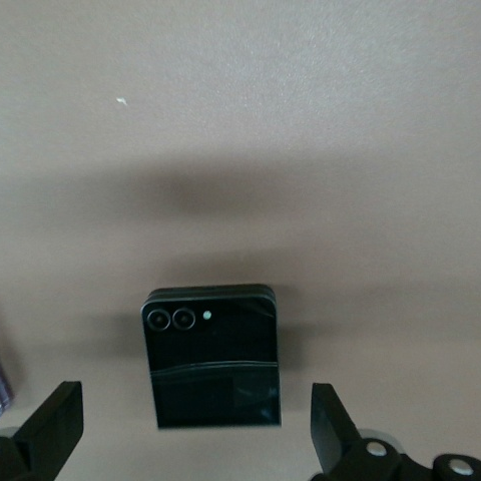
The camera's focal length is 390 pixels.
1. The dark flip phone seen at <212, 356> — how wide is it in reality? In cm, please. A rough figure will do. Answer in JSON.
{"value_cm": 7}
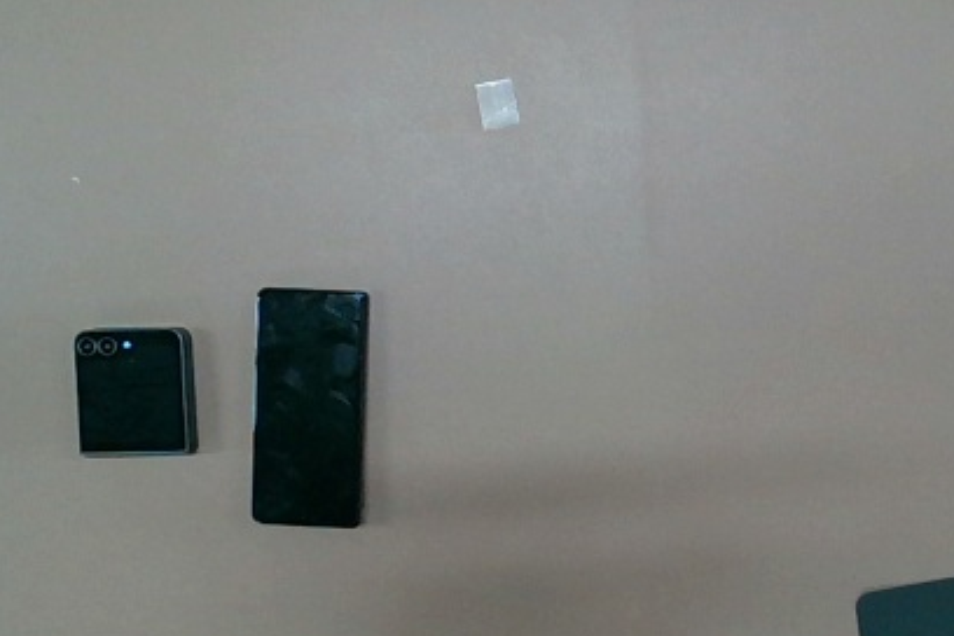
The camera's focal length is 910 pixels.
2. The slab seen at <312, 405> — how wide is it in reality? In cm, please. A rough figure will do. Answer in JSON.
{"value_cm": 7}
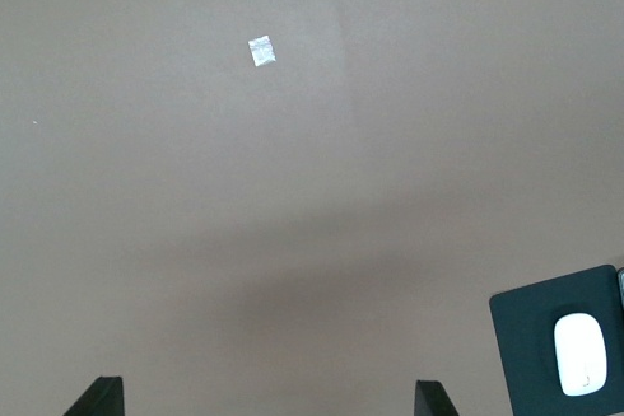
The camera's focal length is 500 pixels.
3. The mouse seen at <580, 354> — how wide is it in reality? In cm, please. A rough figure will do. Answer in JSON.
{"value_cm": 6}
